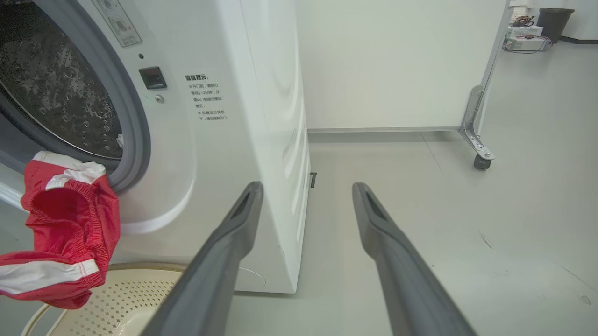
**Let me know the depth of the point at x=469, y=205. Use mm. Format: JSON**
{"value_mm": 622}

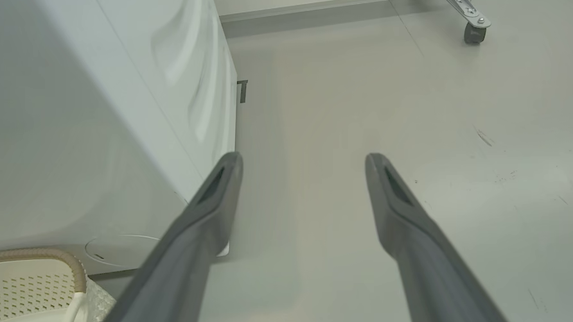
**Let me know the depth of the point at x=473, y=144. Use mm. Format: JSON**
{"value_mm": 534}

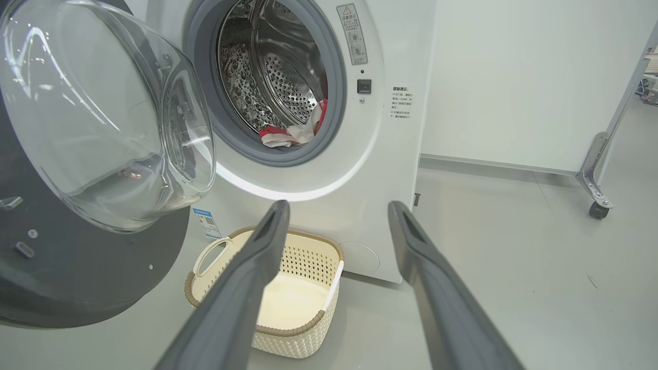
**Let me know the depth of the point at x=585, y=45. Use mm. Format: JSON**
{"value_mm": 656}

